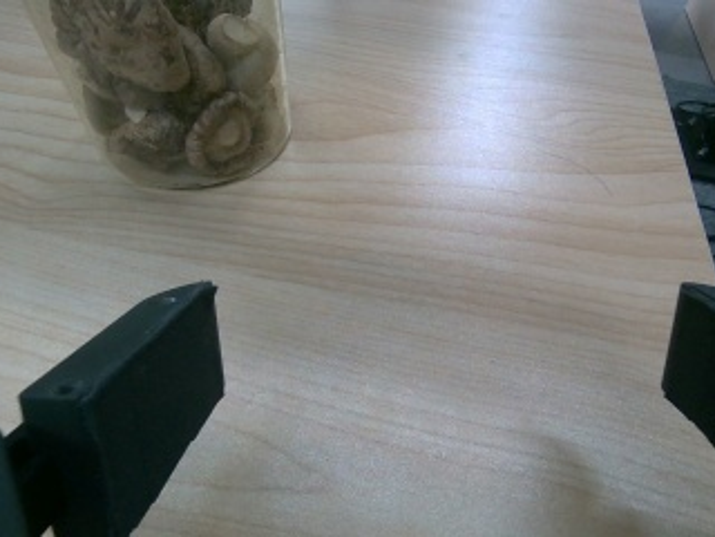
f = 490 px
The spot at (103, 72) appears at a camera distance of 12.9 cm.
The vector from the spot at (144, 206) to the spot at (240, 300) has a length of 4.8 cm.
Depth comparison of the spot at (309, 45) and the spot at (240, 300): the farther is the spot at (309, 45).
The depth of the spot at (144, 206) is 15.3 cm.
